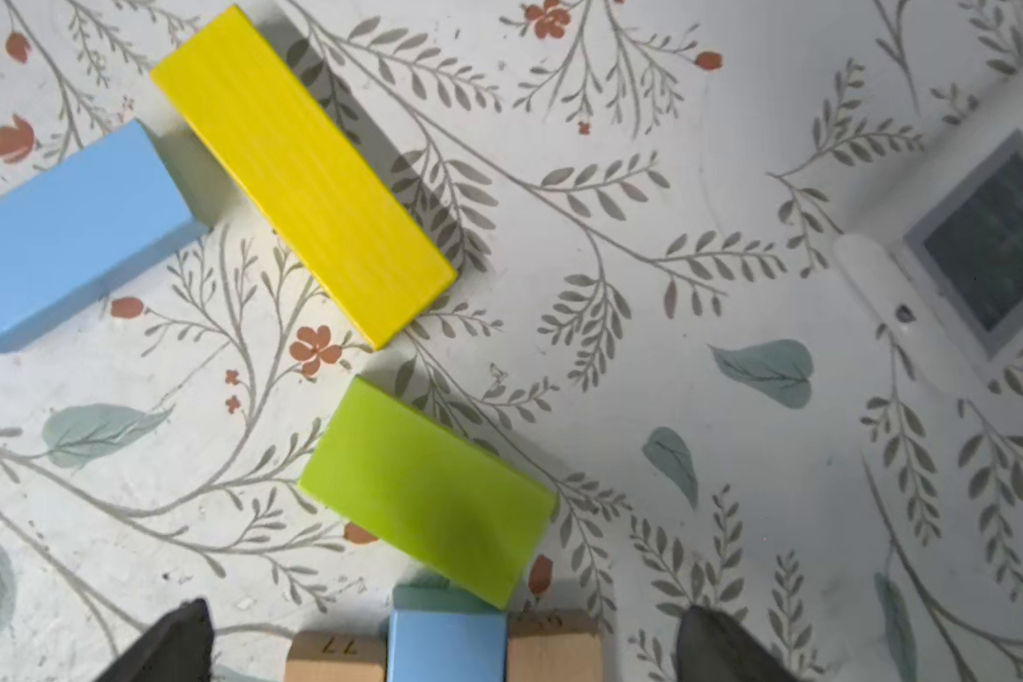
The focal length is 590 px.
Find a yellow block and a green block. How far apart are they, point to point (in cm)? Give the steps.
Yellow block: at (228, 85), depth ≈ 15.4 cm
Green block: at (393, 471), depth ≈ 15.0 cm
Gap in the image plane ≈ 10.2 cm
Depth gap = 15.4 - 15.0 = 0.4 cm
Distance = sqrt(gap in the image plane^2 + depth gap^2) = sqrt(10.2^2 + 0.4^2) = 10.2 cm
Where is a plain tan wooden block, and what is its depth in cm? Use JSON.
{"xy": [334, 665], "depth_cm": 14.6}
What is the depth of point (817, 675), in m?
0.17
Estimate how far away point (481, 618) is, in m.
0.15
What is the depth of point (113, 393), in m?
0.16
